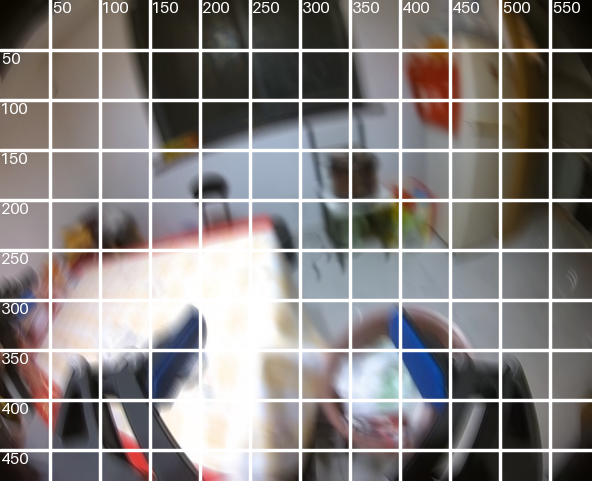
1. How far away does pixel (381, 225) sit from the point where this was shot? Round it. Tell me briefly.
The range from the camera to pixel (381, 225) is 146 cm.
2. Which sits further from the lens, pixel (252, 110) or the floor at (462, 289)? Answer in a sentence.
As for the floor at (462, 289) and pixel (252, 110), the farther away is pixel (252, 110).
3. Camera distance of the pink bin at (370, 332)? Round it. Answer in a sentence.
The pink bin at (370, 332) is at a depth of 38 cm.
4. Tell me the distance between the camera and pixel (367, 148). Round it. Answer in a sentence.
Seen from the camera, pixel (367, 148) lies at a depth of 140 cm.
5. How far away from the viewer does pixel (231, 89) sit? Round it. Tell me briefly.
The range from the camera to pixel (231, 89) is 117 cm.
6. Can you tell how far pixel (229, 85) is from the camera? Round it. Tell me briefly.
The scene depth at pixel (229, 85) is 115 cm.
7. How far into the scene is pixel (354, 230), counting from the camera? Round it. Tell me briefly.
Measured from the camera, pixel (354, 230) is 147 cm away.
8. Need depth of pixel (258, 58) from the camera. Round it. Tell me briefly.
The scene depth at pixel (258, 58) is 108 cm.
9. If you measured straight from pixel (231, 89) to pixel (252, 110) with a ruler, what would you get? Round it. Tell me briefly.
The distance from pixel (231, 89) to pixel (252, 110) is 21 cm.
